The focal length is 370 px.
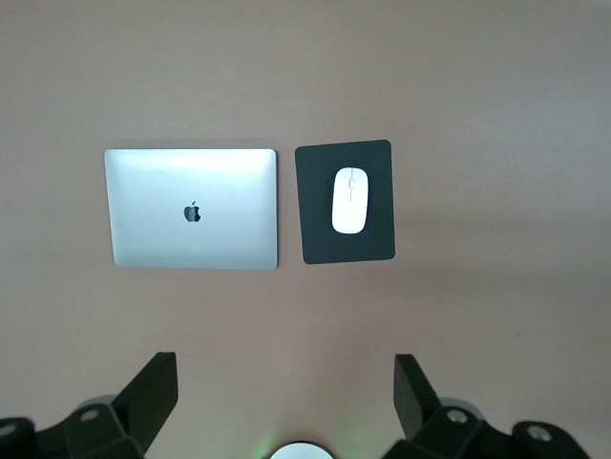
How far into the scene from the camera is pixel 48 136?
0.65m

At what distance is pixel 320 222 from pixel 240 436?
1.530ft

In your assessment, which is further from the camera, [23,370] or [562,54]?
[23,370]

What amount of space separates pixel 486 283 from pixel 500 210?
13.2 cm

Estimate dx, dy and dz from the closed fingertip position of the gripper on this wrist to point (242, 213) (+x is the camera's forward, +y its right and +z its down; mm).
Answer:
(487, -106, -97)

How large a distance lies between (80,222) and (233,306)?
12.62 inches

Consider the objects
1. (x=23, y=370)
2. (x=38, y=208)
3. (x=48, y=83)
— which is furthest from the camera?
(x=23, y=370)

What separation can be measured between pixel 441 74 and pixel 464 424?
2.032 ft

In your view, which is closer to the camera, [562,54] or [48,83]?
[562,54]

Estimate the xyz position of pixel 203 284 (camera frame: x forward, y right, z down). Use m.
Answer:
(0.687, -0.195, 0.094)

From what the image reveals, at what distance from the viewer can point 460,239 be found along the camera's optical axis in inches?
25.68

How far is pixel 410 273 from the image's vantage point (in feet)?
2.19

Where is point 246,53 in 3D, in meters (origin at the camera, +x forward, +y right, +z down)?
(0.612, -0.103, -0.300)

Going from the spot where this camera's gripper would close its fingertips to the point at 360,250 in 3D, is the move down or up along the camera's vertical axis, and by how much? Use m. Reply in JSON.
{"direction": "up", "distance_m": 0.033}

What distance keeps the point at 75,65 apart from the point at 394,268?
656mm

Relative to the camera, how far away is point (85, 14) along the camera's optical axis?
2.010 feet

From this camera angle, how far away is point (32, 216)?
678 millimetres

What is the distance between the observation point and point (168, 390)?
144 mm

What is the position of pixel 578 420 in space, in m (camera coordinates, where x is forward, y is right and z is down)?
(0.705, 0.517, 0.357)

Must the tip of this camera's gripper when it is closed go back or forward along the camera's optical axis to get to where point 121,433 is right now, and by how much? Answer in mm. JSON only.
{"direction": "back", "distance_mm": 71}

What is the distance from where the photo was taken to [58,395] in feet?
2.44

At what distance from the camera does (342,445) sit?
73.7 cm

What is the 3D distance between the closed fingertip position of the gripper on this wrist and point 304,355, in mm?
567

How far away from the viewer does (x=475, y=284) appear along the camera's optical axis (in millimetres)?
665

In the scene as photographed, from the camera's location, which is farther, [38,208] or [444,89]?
[38,208]

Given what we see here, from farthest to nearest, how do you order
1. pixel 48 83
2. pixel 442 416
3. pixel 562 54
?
pixel 48 83 > pixel 562 54 > pixel 442 416

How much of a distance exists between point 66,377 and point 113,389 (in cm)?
9.7
